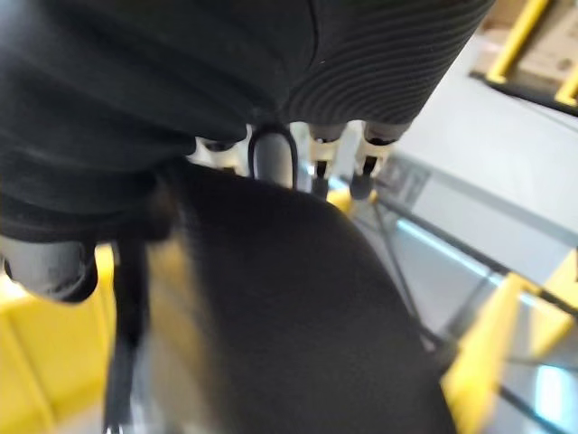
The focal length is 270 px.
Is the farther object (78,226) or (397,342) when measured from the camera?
(397,342)

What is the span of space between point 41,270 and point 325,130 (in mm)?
124

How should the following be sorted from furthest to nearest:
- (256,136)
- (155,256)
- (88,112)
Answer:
(256,136), (155,256), (88,112)

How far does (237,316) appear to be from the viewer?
0.063 metres

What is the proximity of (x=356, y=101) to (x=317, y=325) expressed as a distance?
0.064 meters

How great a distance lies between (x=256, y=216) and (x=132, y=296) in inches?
2.09

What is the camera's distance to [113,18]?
43 mm

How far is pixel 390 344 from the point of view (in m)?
0.114

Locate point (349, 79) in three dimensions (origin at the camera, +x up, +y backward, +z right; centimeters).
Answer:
(3.9, -7.2, 1.8)

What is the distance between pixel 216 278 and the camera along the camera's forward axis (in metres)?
0.065

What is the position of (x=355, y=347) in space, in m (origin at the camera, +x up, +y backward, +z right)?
(-0.030, -0.069, 0.019)

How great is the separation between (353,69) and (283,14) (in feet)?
0.082

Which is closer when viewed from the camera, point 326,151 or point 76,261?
point 76,261

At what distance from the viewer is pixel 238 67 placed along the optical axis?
0.168ft

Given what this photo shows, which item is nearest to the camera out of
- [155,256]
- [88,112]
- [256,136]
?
[88,112]

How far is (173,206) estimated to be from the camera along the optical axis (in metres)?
0.069

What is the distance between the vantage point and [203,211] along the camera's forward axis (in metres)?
0.070

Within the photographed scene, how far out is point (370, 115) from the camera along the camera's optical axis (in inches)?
3.46

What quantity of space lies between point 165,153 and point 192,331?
42mm

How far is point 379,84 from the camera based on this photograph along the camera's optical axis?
0.075 m

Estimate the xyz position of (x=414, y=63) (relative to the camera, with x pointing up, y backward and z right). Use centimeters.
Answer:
(4.2, -6.9, 3.3)

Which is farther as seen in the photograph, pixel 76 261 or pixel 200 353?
pixel 76 261
